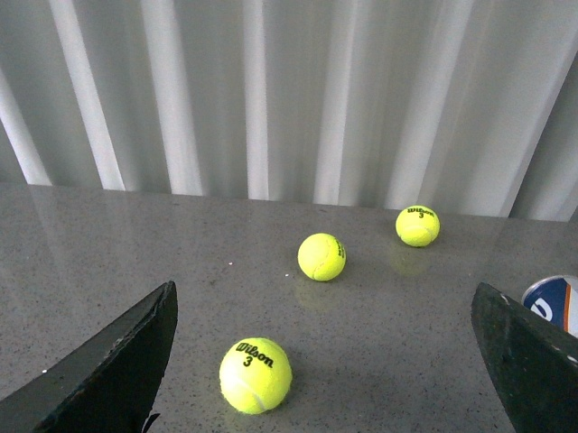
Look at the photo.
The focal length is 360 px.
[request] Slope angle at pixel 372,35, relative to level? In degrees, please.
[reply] About 88°
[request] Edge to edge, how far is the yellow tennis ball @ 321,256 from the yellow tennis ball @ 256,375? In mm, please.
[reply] About 159 millimeters
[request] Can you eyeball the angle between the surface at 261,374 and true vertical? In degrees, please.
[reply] About 54°
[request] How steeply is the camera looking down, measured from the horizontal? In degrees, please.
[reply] About 30°
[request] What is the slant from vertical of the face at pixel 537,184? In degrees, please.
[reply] About 4°
